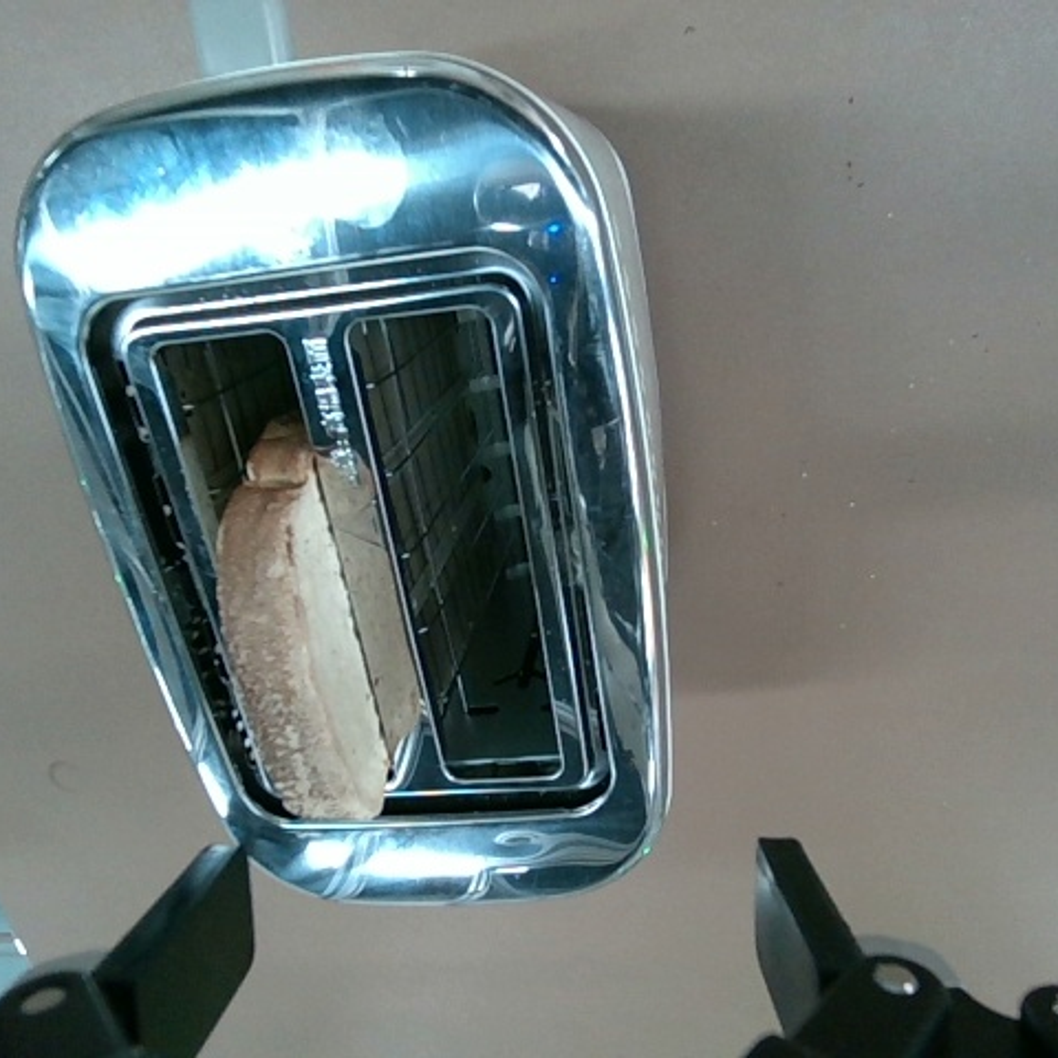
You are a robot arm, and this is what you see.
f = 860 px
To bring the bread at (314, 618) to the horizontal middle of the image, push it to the right.
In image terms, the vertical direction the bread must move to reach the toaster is up.
